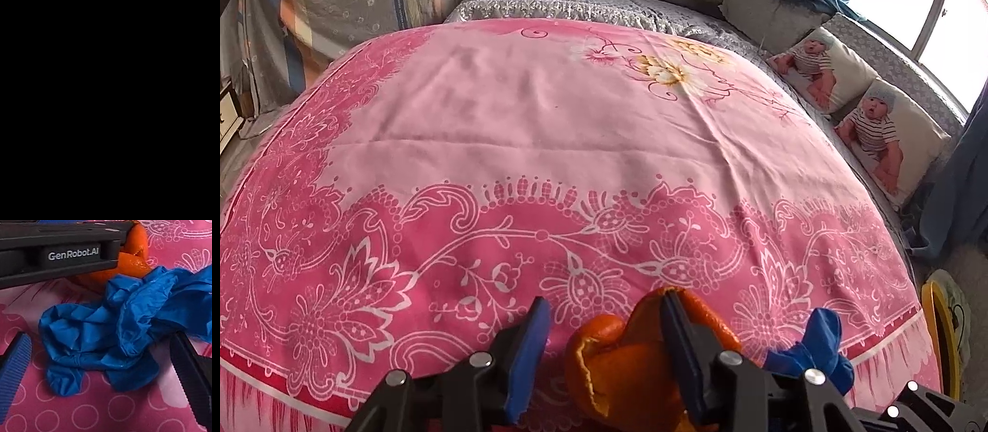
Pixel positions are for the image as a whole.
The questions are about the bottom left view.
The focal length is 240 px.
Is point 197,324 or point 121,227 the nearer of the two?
point 197,324

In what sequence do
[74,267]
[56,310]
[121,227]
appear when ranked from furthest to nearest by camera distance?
1. [121,227]
2. [56,310]
3. [74,267]

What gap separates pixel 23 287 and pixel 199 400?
154mm

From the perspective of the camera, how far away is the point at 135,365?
126 millimetres

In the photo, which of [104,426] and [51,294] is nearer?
[104,426]

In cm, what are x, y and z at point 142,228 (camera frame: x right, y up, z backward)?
(2.6, 6.8, -15.7)

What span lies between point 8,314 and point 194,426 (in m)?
0.145

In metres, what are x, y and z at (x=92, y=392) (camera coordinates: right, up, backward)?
(-0.007, -0.037, -0.130)

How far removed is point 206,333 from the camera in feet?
0.366

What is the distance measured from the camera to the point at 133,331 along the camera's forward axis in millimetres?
114

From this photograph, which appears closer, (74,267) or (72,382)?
(74,267)

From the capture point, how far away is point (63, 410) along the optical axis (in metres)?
0.128

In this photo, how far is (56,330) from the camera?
4.76 inches

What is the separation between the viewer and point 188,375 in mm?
98

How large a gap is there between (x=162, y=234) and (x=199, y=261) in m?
0.039

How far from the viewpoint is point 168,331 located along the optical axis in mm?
121

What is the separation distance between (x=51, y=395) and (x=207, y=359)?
88 millimetres

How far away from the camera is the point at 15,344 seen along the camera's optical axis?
0.344 feet

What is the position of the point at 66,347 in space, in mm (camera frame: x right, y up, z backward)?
(-21, -12, -124)

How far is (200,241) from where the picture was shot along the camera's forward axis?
0.531ft

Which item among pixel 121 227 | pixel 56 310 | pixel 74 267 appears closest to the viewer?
pixel 74 267

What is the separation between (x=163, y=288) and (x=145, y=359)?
0.127 ft

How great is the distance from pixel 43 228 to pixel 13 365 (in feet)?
0.205
